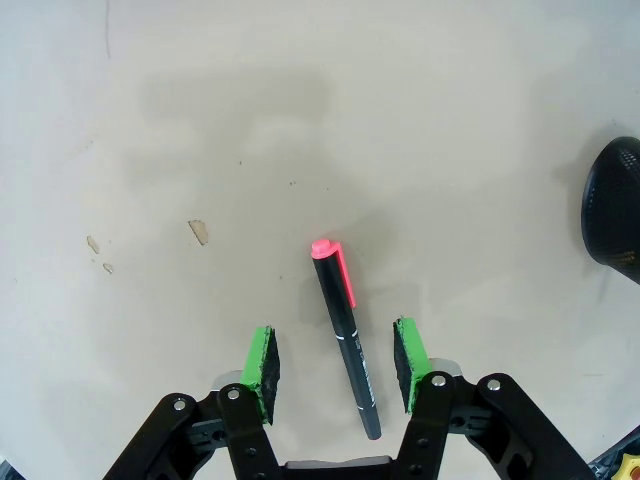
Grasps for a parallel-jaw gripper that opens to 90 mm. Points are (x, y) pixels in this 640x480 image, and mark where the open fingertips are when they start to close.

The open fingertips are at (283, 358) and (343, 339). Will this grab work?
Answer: No

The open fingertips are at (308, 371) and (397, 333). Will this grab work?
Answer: Yes

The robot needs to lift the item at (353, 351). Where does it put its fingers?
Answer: [[323, 365], [384, 349]]

